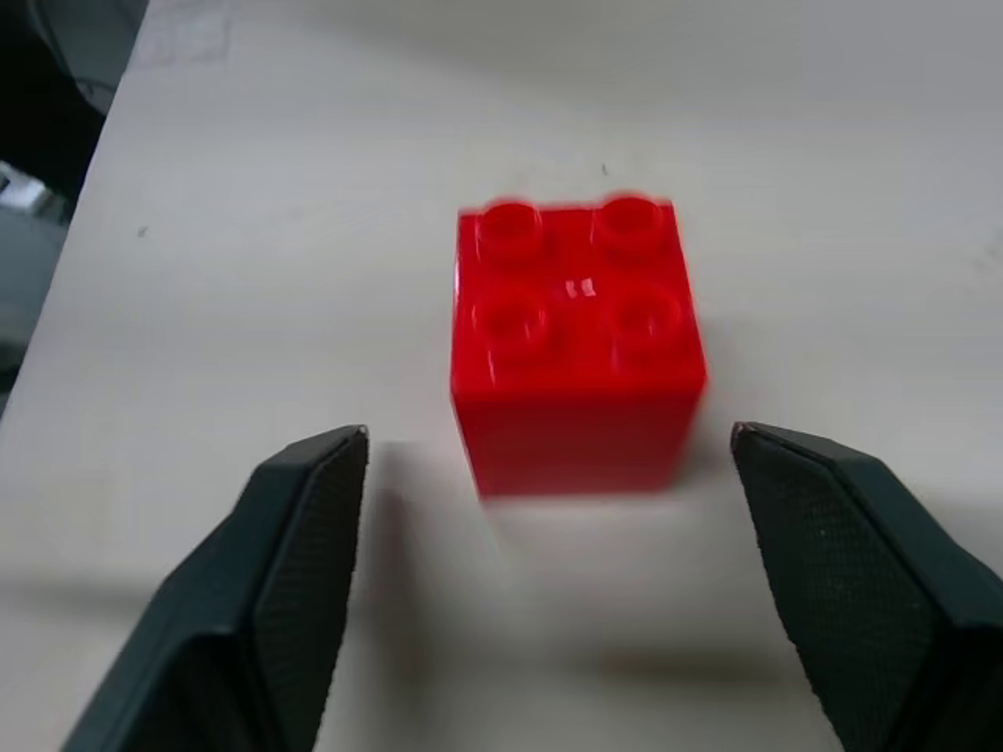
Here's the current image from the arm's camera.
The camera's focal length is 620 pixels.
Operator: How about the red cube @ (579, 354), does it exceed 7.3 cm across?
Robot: No
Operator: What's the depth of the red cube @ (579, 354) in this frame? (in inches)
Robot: 3.1 in
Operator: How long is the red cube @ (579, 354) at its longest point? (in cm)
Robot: 4.5 cm
